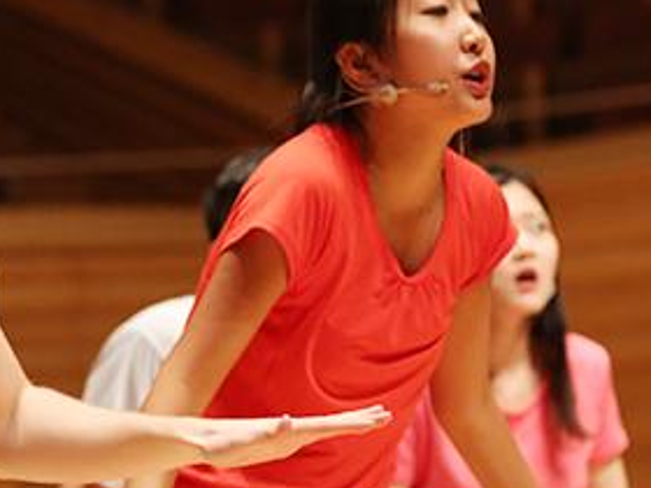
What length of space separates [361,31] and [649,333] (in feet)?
27.1

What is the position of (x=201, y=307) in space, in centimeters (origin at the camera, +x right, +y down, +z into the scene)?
(-15, 8, 584)

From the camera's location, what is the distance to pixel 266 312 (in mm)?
5834

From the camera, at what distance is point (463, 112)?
238 inches

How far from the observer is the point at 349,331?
5914mm

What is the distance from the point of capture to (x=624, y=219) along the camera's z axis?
14620 millimetres

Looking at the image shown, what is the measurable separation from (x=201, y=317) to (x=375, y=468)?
37 centimetres

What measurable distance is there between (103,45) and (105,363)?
11910mm

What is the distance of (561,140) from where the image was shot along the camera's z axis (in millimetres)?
15703

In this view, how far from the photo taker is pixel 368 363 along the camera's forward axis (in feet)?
19.7

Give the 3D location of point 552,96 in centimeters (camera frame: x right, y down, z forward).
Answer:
(77, -50, 1665)

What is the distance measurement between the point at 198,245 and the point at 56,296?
51 centimetres

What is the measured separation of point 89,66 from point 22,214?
4272 mm

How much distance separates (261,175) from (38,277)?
9031 mm

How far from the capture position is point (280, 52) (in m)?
18.4

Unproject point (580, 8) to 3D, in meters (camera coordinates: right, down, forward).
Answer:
(0.91, -0.84, 17.55)

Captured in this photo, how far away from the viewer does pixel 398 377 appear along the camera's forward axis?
6.05m

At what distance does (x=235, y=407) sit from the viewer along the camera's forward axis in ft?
19.7
